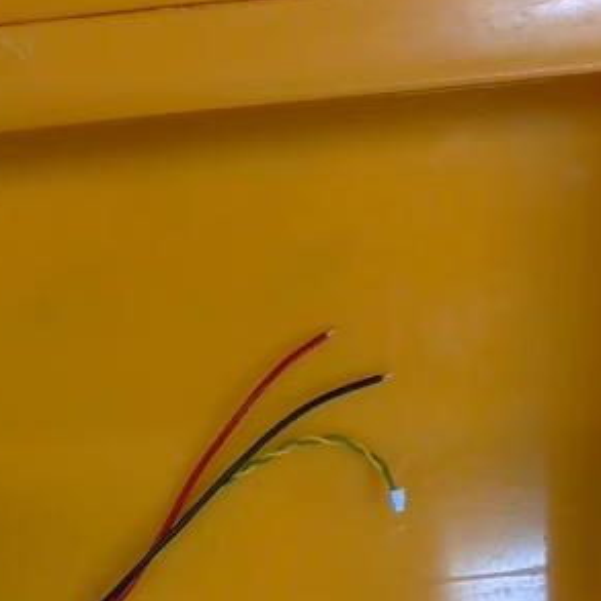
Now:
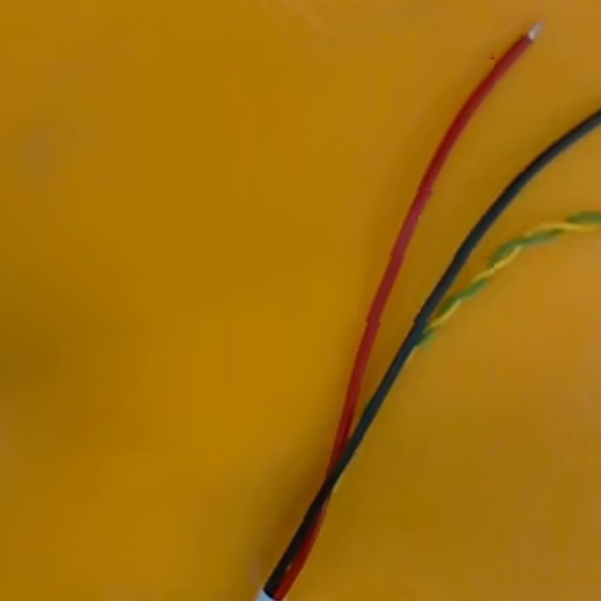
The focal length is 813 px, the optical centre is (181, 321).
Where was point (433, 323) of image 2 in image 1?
[237, 474]
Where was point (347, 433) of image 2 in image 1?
[171, 525]
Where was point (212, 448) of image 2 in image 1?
[84, 517]
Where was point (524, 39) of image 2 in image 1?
[324, 335]
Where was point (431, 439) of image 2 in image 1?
[218, 541]
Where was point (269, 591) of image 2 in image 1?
out of view
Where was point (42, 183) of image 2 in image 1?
[27, 337]
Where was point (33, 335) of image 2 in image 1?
out of view
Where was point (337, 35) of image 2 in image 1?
[223, 306]
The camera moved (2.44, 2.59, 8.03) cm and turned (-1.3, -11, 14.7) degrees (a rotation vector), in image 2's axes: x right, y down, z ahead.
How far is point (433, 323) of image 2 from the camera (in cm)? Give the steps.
Match in image 1: (237, 474)
Lens distortion: small
With the camera's turn undone = (237, 474) rotated by (1.3, 11, -14.7) degrees = (432, 420)
Disparity in y = 420 − 323 = 97 px
Pixels from centre = 420 − 321 = 99 px
Depth = (focal length × move down − pixels from centre × move ahead) ÷ disparity = (813 × 2.59 − 99 × 8.03) ÷ 97 = (2105.67 − 794.97) ÷ 97 = 1310.7 ÷ 97 = 13.5 cm
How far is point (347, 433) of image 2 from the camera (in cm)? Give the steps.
Match in image 1: (171, 525)
Lens distortion: small
With the camera's turn undone = (171, 525) rotated by (1.3, 11, -14.7) degrees = (378, 486)
Disparity in y = 486 − 433 = 53 px
Pixels from centre = 486 − 321 = 165 px
Depth = (focal length × move down − pixels from centre × move ahead) ÷ disparity = (813 × 2.59 − 165 × 8.03) ÷ 53 = (2105.67 − 1324.95) ÷ 53 = 780.72 ÷ 53 = 14.7 cm
